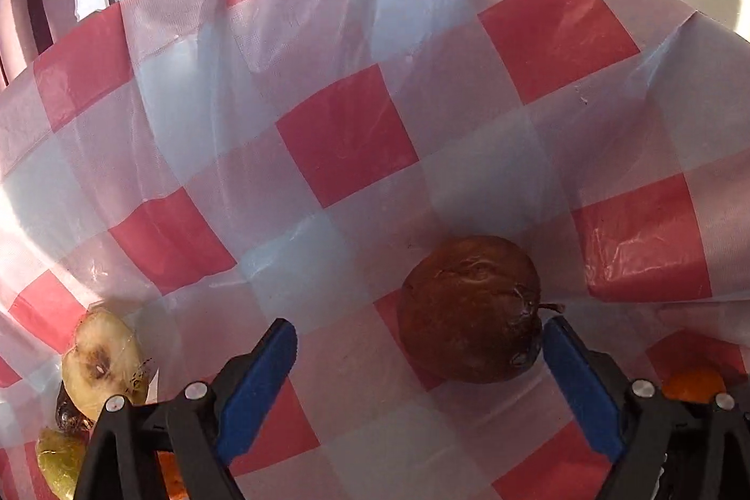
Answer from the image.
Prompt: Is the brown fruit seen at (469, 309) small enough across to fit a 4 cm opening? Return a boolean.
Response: False

